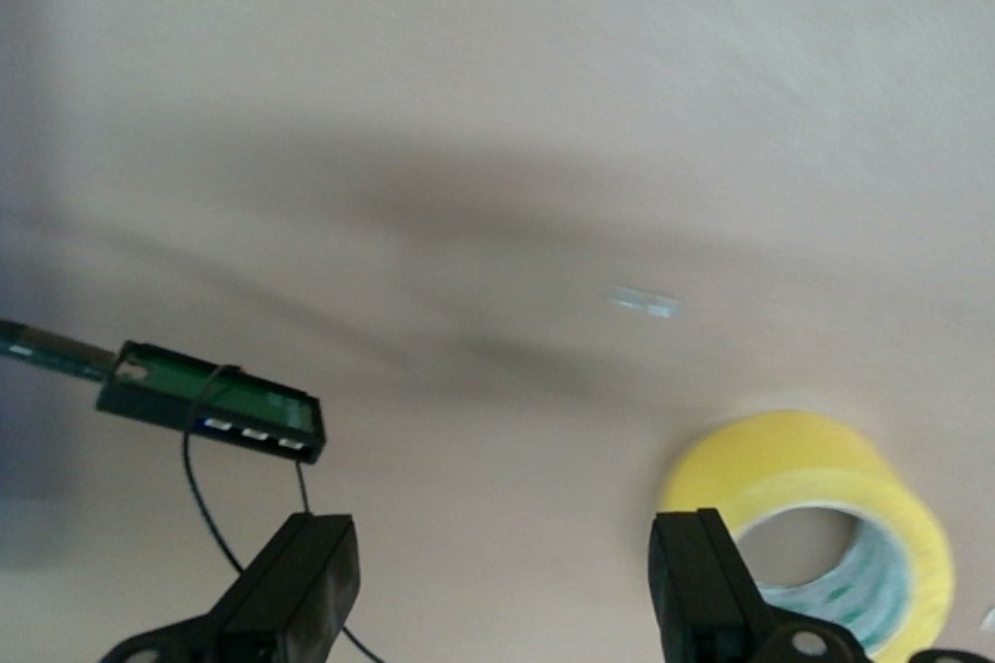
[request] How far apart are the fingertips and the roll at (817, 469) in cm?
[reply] 15.5
